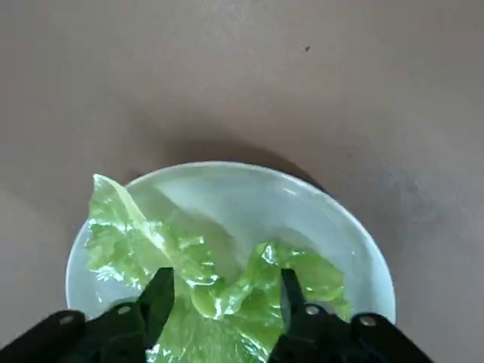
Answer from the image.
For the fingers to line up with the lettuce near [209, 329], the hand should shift 1.2 cm left.
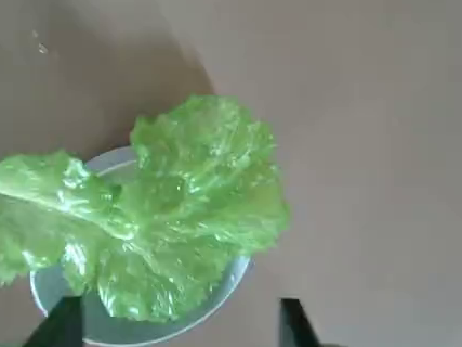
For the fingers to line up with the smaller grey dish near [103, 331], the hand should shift 5.0 cm left.
